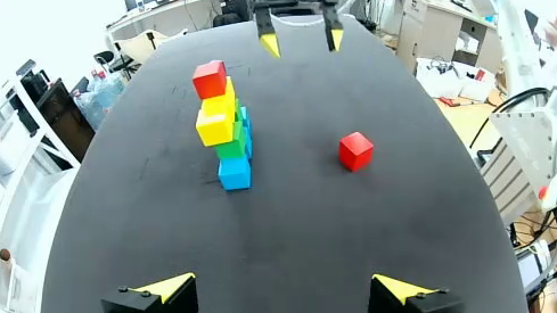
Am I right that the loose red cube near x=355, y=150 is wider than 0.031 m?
Yes
